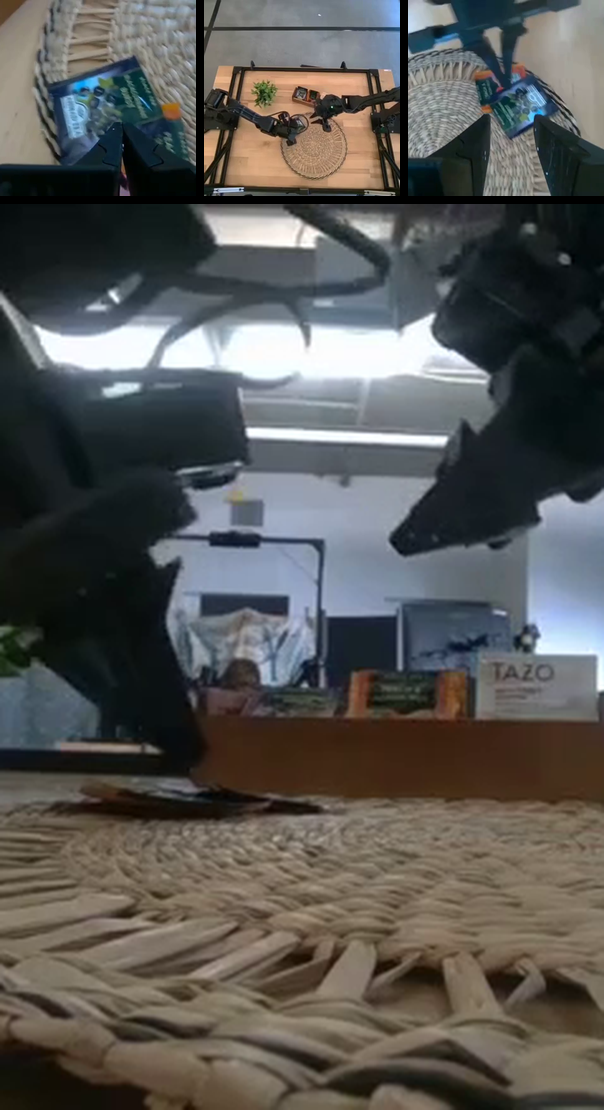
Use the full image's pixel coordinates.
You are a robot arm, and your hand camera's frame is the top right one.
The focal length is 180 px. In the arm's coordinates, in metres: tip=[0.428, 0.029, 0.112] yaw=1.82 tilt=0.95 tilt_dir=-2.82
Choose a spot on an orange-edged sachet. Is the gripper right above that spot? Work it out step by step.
Orange-edged sachet: at (483, 89)
Going straight down, the gripper lands at: (512, 166)
Offset right in the picture ≈ -0.036 m
Offset up in the picture ≈ 0.102 m
Picture right, in the arm's axes = (cos(yaw), sin(yaw)) = (cos(1.82), sin(1.82)) = (-0.247, 0.969)
Picture up, in the arm's axes = (-sin(yaw), cos(yaw)) = (-0.969, -0.247)
Move = offset right × picture right + offset up × picture up = -0.036 × (-0.247, 0.969) + 0.102 × (-0.969, -0.247) = (-0.090, -0.060) m
New position = tip + move = (0.428, 0.029) + (-0.090, -0.060) = (0.338, -0.031) m
Distance to move = √((-0.090)² + (-0.060)²) = 0.108 m
Lined up (within 0.02 m)? 0.108 ≥ 0.02, so no
